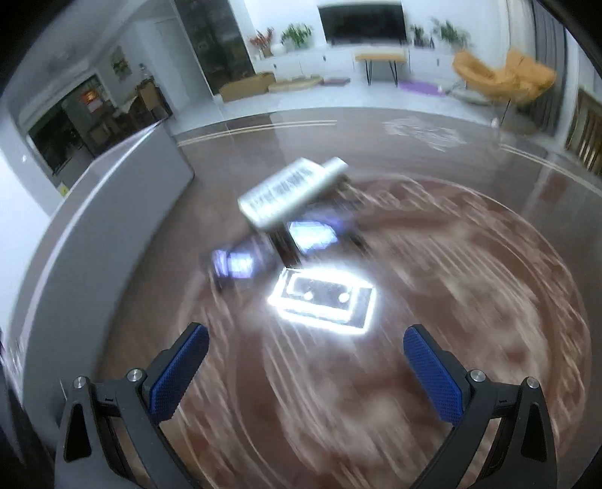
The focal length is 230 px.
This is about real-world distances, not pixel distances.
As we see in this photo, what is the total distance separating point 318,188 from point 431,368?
0.165m

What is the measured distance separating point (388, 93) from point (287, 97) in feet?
3.286

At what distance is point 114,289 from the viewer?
0.184m

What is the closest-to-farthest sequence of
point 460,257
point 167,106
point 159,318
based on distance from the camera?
point 460,257
point 159,318
point 167,106

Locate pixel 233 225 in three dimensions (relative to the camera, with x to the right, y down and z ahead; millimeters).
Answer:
(-68, -31, 212)

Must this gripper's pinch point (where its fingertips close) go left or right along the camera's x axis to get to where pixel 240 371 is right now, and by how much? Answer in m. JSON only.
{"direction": "left", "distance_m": 0.044}

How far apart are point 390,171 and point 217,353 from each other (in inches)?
8.74

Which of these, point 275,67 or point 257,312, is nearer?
point 257,312

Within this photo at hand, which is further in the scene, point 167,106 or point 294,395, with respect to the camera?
point 167,106

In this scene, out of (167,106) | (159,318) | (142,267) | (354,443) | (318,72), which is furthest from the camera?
(167,106)

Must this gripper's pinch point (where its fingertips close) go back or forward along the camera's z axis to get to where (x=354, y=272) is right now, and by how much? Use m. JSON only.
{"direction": "forward", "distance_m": 0.029}

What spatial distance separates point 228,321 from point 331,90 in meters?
2.372

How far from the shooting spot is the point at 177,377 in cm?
7.3

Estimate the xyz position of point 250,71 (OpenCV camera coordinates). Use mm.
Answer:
(-723, -2448, 2259)

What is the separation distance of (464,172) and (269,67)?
306.6cm

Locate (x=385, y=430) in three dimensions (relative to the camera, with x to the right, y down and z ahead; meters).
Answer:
(0.045, 0.098, 0.098)

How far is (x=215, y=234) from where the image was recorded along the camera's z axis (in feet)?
0.692

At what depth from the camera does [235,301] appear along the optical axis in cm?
16.6

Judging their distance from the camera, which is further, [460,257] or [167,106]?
[167,106]

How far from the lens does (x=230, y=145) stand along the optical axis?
320 mm

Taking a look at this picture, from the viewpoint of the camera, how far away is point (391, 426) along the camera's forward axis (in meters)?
0.099

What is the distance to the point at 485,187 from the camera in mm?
174

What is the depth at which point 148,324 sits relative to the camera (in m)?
0.171

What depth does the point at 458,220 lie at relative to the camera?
0.528 ft

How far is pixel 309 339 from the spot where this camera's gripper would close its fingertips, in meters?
0.018

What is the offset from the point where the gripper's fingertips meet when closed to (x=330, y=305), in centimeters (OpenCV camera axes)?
(1.6, -0.5, 2.0)

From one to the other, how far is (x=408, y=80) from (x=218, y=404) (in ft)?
9.220
